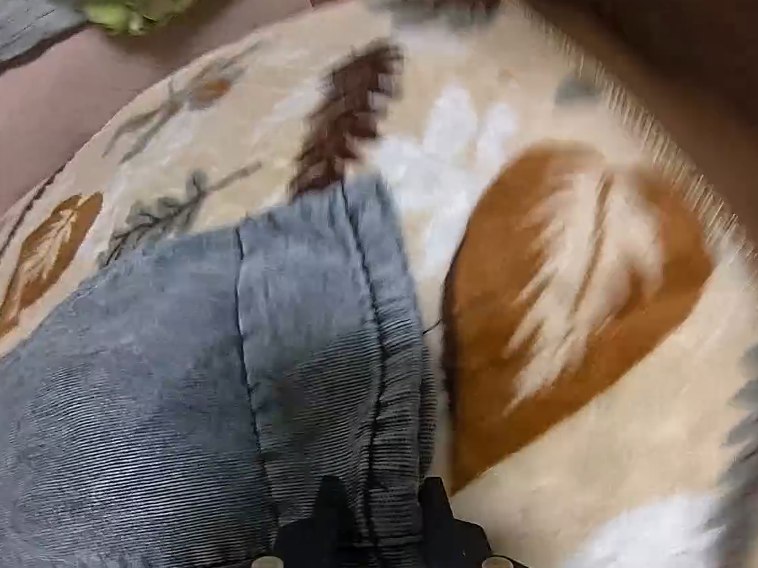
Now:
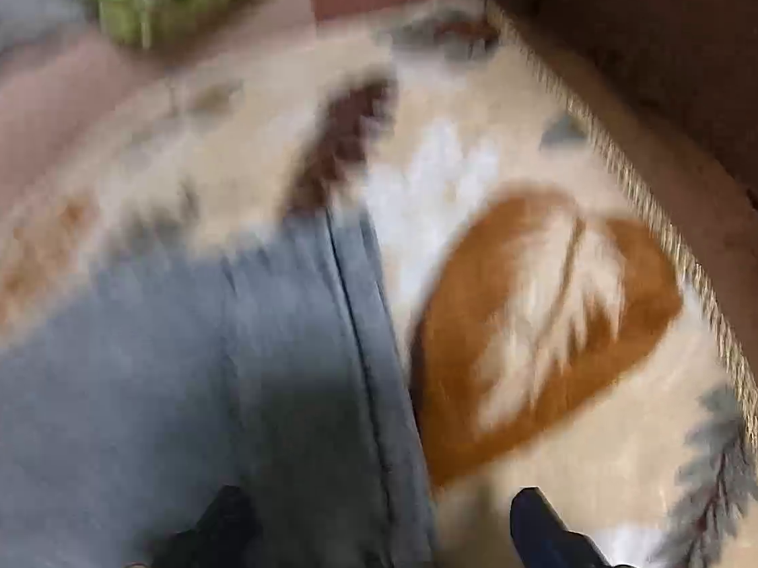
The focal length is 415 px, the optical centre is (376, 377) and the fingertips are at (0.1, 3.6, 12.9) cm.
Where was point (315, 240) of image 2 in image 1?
[328, 202]
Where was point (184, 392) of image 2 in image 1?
[203, 374]
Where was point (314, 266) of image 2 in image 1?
[326, 226]
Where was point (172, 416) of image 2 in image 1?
[187, 397]
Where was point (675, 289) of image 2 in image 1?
[713, 240]
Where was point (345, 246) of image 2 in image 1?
[359, 205]
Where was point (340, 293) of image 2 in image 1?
[355, 252]
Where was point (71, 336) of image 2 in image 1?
[82, 326]
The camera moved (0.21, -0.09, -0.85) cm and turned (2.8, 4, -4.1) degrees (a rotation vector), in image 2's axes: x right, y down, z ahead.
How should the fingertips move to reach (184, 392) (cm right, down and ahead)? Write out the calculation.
Same point in image 1: (203, 374)
Lens distortion: too large to triangulate
Estimated depth ≈ 15.5 cm
Right of the camera ≈ -7.8 cm
Down from the camera ≈ 0.6 cm
From the fingertips = (right, down, depth) − fingertips = (-7.8, 0.6, 15.5) − (0.1, 3.6, 12.9) = (-7.9, -3.0, 2.6) cm
Between the fingers? no
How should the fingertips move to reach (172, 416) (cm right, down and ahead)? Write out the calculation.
Same point in image 1: (187, 397)
Lens distortion: too large to triangulate
Estimated depth ≈ 15.2 cm
Right of the camera ≈ -8.2 cm
Down from the camera ≈ 1.6 cm
From the fingertips = (right, down, depth) − fingertips = (-8.2, 1.6, 15.2) − (0.1, 3.6, 12.9) = (-8.3, -2.0, 2.3) cm
Between the fingers? no
